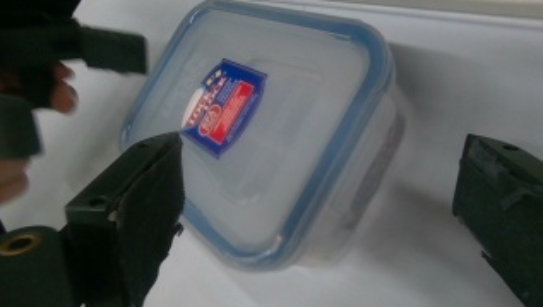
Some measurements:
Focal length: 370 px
How far off is the spot at pixel x=103, y=11 from whoever took this picture? Tell me briefly.
Answer: The spot at pixel x=103, y=11 sits about 0.400 metres away.
Under 0.2 metres from the camera, the spot at pixel x=120, y=9? (Y/N)
Answer: N
Depth estimate for the spot at pixel x=252, y=127, please. Tell me briefly.
Answer: The spot at pixel x=252, y=127 sits about 0.135 metres away.
What is the depth value of the spot at pixel x=382, y=151? Tell me briefly.
Answer: That's 0.158 metres.
Which is more close to camera, the spot at pixel x=293, y=36 or the spot at pixel x=132, y=153? Tell me briefly.
Answer: The spot at pixel x=132, y=153 is closer.
Quick one: depth of the spot at pixel x=470, y=76? Tell me briefly.
Answer: About 0.146 metres from the camera.
